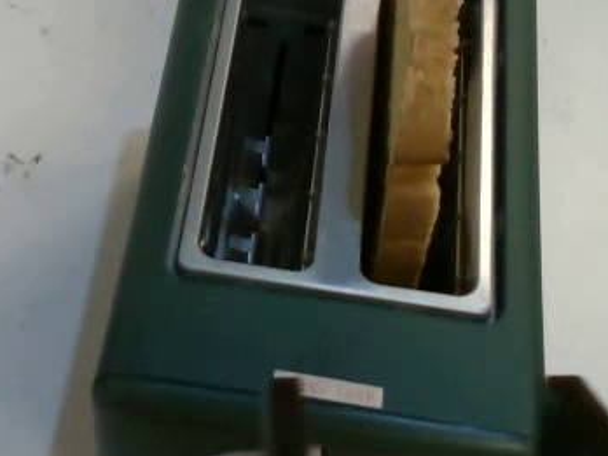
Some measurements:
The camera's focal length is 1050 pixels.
[request] Looking at this photo, is the toaster at pixel (201,266) farther from the camera than the point at (352,30)?
[reply] no
